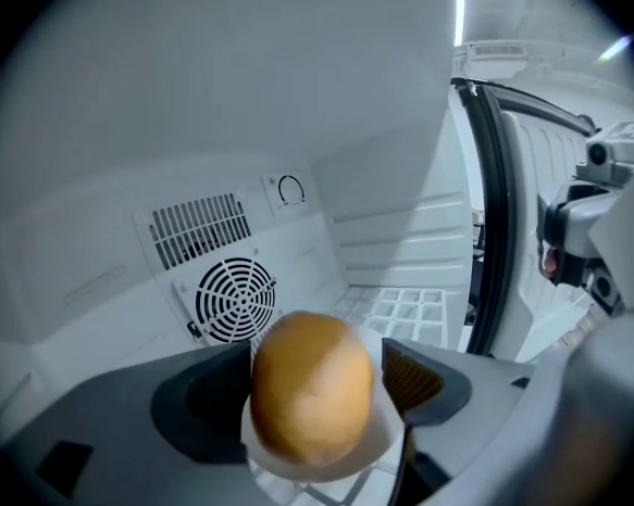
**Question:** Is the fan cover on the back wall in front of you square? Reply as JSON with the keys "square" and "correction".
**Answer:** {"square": false, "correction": "The fan cover is round."}

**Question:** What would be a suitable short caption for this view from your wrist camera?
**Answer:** A gripper holds a rounded orange-brown object inside a white compartment with vents on its back wall.

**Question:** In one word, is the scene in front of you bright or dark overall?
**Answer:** Bright

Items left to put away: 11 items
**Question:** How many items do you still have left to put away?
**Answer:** 11 items

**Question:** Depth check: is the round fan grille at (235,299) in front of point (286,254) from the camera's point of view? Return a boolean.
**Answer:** True

